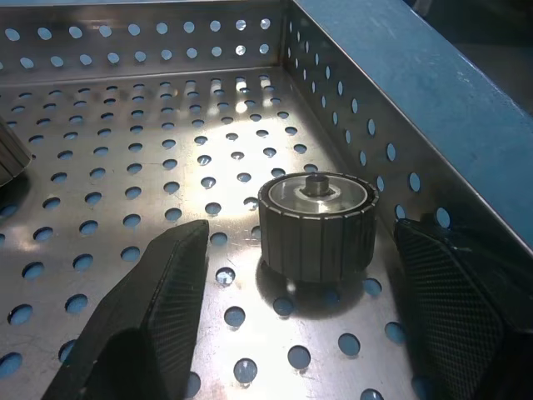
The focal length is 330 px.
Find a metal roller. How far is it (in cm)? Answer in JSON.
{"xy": [316, 226], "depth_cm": 9.0}
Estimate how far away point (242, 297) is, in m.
0.102
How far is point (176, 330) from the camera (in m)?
0.072
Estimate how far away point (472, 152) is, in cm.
15.5
